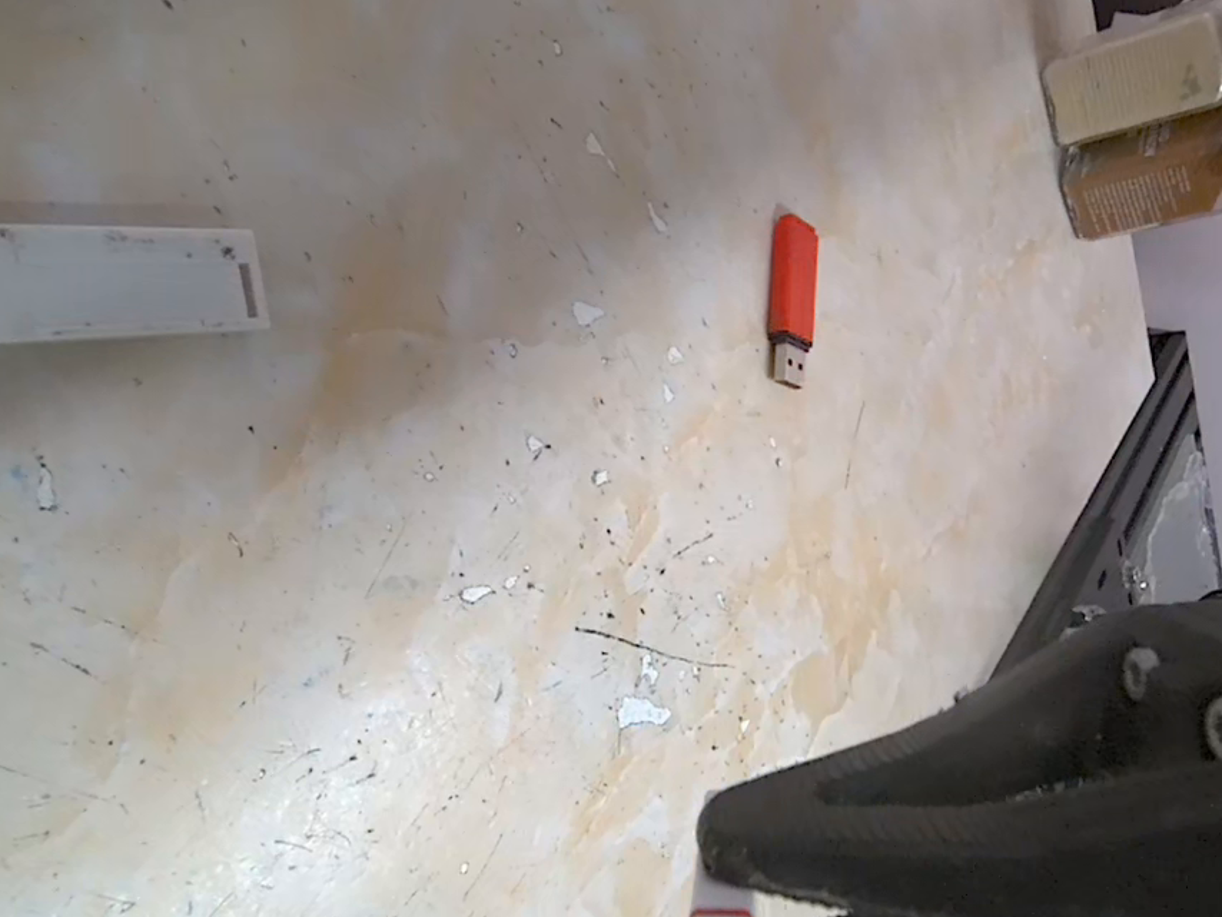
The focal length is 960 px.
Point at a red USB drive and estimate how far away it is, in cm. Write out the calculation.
Pixel: (796, 303)
Endpoints: (788, 386), (795, 215)
Apparent size = √((795 - 788)² + (386 - 215)²) = 171 px
Actual size ≈ 5.4 cm
Distance = focal length · actual size / apparent size = 960 · 5.4 / 171 = 30.3 cm
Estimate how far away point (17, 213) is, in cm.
15.9
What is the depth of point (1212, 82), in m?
0.461
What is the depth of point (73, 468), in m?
0.165
